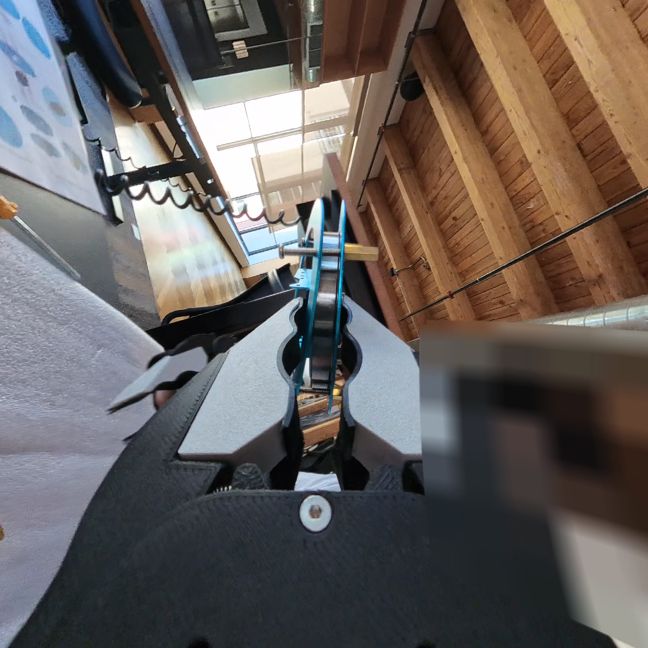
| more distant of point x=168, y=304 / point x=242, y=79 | point x=242, y=79 |
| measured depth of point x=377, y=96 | 12.3 ft |
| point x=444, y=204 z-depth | 12.6 ft |
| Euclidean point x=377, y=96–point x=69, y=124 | 15.0 ft |
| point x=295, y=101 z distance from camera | 12.0 ft |
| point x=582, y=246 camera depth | 6.7 ft |
